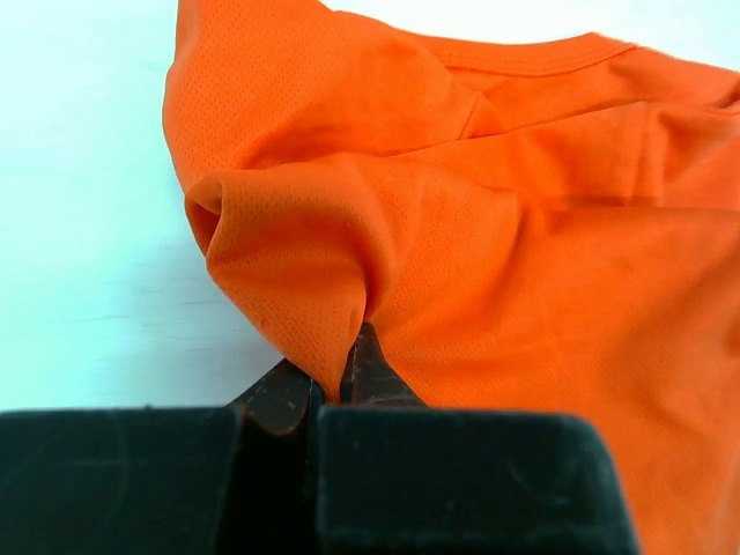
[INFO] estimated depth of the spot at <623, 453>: 183 millimetres.
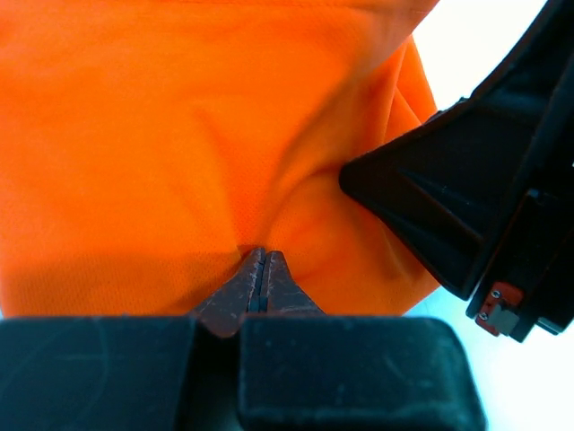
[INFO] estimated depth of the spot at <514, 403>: 203 millimetres.
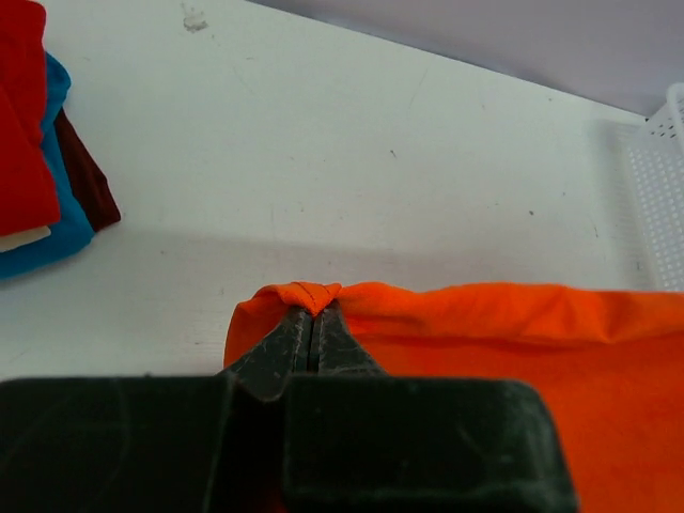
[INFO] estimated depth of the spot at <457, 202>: 513 millimetres.
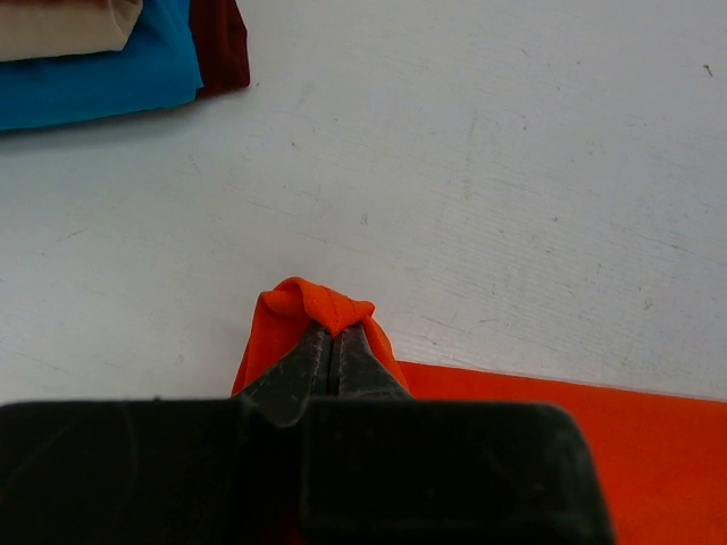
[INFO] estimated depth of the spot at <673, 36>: 305 millimetres.
